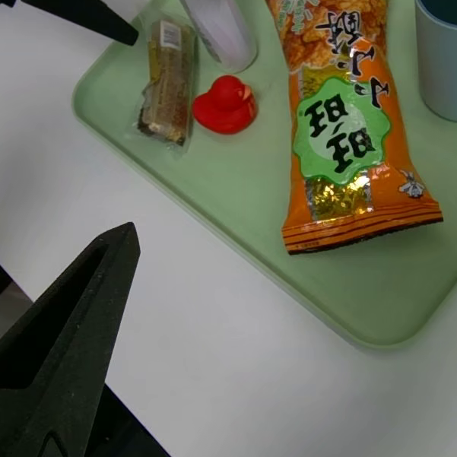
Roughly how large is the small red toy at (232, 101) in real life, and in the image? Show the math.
Physical span ~ 4.7 cm
Edge pixels: (205, 126), (249, 86)
Span in the image = sqrt((249 - 205)**2 + (126 - 86)**2) = 59 px
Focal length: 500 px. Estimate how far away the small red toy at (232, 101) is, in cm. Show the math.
Depth = focal length * physical span / span in the image = 500 * 4.7 / 59 = 39.8 cm
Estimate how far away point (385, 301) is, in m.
0.34
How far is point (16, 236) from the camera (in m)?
0.44
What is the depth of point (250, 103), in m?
0.39
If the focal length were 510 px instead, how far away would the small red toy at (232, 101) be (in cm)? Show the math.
Depth = focal length * physical span / span in the image = 510 * 4.7 / 59 = 40.6 cm
